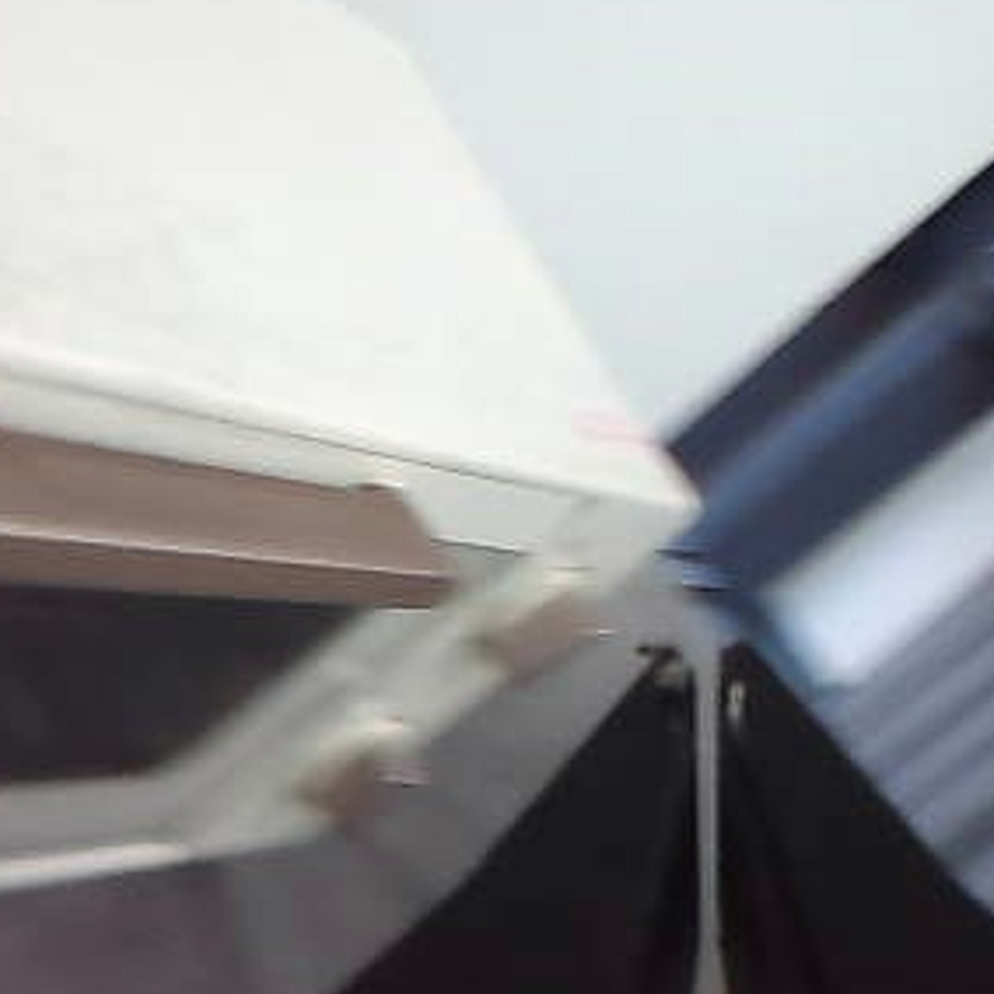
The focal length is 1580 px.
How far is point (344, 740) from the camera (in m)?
0.469
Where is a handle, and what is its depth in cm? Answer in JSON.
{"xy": [141, 512], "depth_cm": 26.6}
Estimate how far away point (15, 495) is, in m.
0.241
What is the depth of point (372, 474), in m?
0.341
